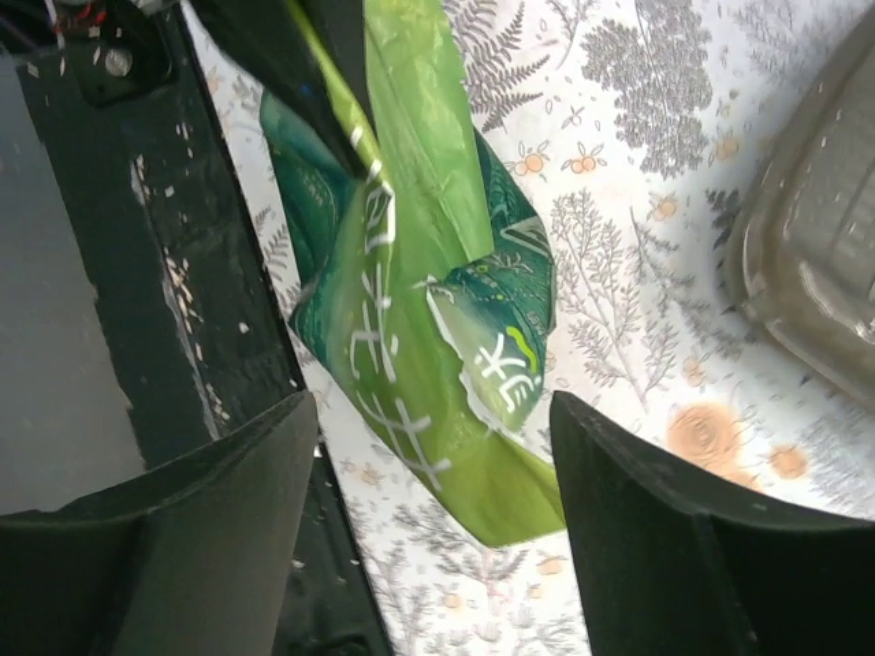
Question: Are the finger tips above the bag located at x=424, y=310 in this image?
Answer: No.

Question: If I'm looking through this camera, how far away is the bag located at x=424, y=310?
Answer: Around 20.3 centimetres.

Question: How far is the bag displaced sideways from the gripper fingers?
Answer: Left by 0.4 centimetres.

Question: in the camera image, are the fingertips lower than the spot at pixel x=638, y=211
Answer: Yes.

